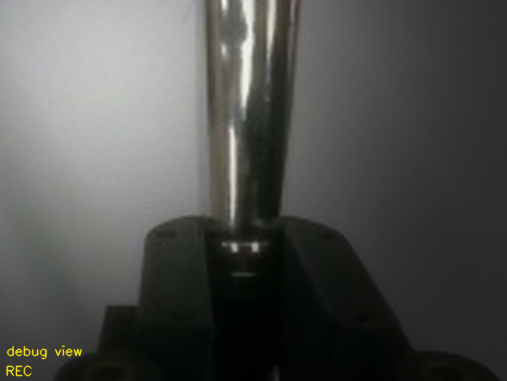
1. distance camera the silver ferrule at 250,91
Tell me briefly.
8 cm.
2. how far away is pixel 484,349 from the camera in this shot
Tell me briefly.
Approximately 20 cm.
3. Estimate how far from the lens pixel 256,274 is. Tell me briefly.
Roughly 9 cm.
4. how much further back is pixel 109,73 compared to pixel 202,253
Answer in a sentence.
Pixel 109,73 is farther by 13 cm.
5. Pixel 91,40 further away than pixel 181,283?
Yes.
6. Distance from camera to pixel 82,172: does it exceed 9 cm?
Yes.
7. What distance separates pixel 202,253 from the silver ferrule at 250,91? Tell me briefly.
~2 cm
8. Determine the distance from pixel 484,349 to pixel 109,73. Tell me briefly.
14 cm
